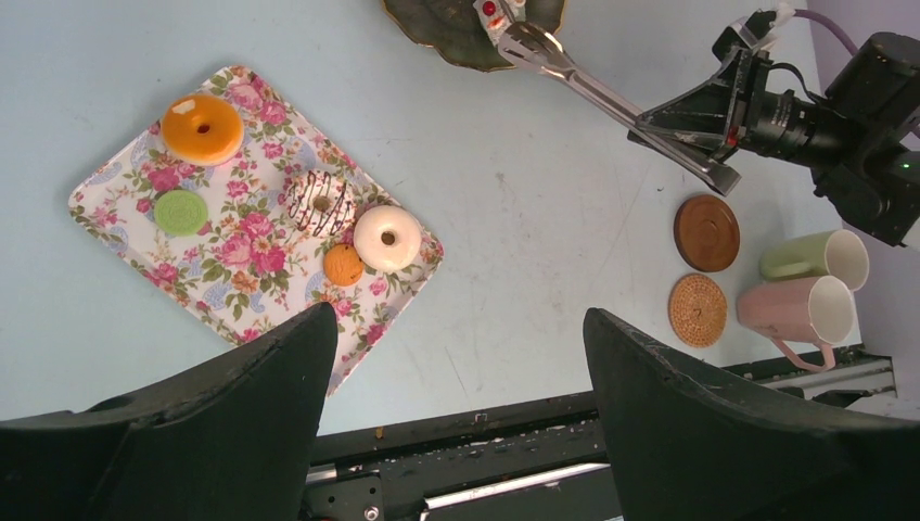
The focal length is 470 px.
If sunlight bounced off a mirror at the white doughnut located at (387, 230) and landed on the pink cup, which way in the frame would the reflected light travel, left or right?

right

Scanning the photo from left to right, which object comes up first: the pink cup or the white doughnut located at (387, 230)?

the white doughnut

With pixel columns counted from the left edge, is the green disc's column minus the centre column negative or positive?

negative

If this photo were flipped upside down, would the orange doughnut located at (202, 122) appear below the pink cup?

yes

